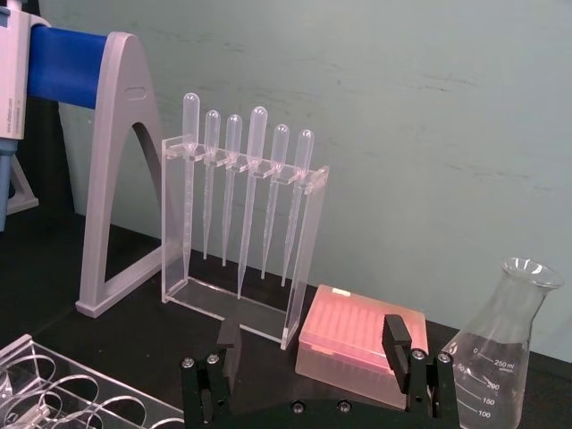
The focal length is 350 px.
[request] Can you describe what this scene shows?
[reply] Lab equipment is set out on a black surface in front of a plain grey-green wall. There is a clear rack of plastic droppers, a stand with a blue bar, a pink box, a glass flask and part of a clear rack in the corner. Black gripper jaws show at the bottom edge.
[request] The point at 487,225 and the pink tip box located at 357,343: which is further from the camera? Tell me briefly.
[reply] The point at 487,225 is further away.
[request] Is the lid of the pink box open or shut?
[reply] The lid is shut.
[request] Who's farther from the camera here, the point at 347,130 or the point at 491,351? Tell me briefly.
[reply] The farther one is the point at 347,130.
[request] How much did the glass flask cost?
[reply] I can't tell its price from the photo.
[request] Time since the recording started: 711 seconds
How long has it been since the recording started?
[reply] 711 seconds
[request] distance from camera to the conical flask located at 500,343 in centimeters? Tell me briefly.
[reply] 28.1 cm from the camera.
